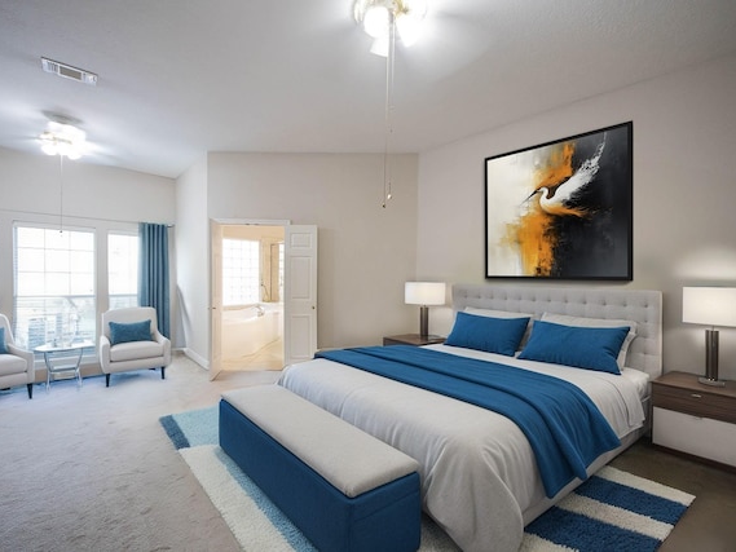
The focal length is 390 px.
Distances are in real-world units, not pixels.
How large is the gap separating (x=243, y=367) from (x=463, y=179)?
3.93 m

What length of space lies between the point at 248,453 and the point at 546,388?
1.85 m

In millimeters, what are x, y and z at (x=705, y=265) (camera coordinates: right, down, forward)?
(2561, -79, 2965)

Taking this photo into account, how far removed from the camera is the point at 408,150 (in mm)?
5063

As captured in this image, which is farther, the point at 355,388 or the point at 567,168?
the point at 567,168

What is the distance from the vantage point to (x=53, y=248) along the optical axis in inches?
207

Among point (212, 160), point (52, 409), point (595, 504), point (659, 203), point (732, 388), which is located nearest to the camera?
point (595, 504)

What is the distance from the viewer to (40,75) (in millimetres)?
3120

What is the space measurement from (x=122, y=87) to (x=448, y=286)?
12.7ft

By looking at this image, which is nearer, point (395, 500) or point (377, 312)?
point (395, 500)

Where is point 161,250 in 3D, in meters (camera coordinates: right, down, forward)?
(-3.27, -0.41, 6.08)

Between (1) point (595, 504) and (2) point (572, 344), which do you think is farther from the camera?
(2) point (572, 344)

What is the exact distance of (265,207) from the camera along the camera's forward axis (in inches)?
204

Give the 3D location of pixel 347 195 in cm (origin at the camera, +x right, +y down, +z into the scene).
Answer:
(-28, -108, 520)

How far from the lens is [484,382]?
7.92 feet

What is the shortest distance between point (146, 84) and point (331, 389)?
2.98m

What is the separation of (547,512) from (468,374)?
85 centimetres

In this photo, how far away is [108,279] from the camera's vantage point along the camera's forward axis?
18.7ft

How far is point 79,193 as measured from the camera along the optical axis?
5420mm

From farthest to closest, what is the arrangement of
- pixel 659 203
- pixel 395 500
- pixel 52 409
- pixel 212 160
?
pixel 212 160
pixel 52 409
pixel 659 203
pixel 395 500

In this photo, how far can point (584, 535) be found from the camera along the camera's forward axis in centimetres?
193

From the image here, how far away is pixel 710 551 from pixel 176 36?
4.21m

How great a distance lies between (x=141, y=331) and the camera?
5.05 m
